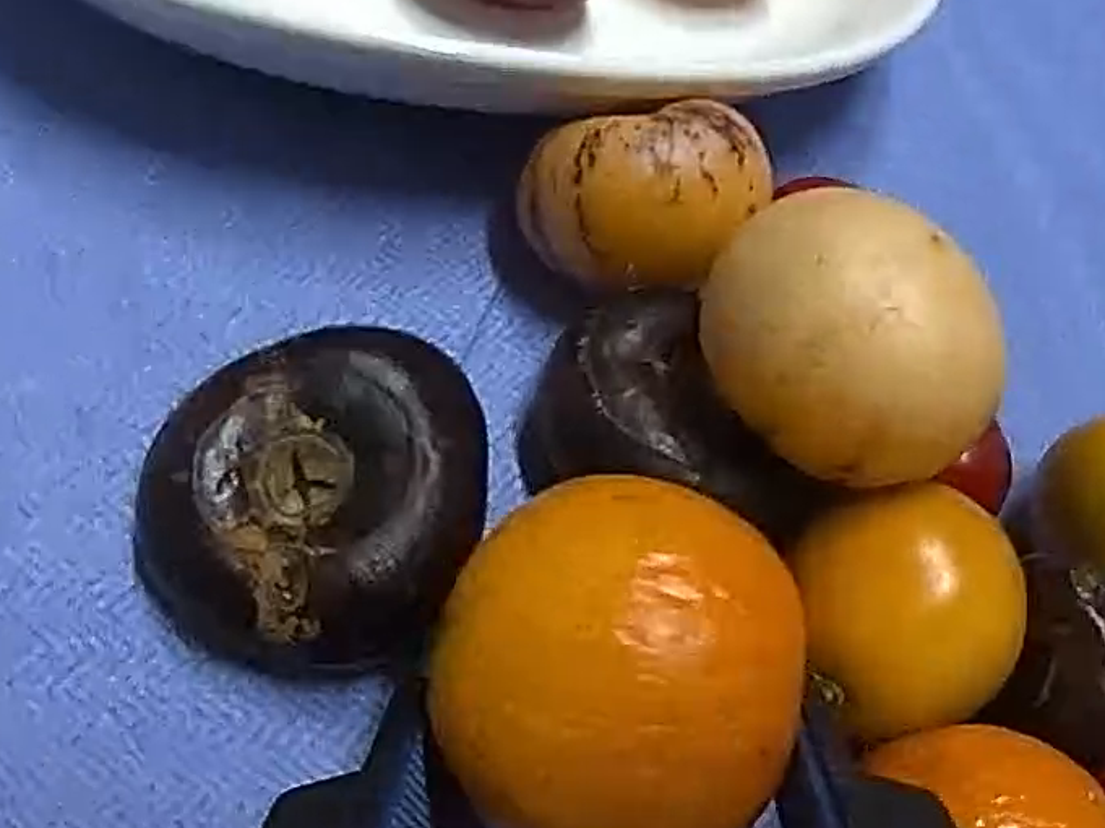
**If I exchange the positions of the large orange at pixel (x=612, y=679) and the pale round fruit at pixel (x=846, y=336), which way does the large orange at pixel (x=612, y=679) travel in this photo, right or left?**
right

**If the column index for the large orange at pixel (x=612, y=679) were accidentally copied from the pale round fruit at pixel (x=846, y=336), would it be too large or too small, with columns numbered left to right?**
too large

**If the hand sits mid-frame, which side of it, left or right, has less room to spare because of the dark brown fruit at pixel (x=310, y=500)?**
left

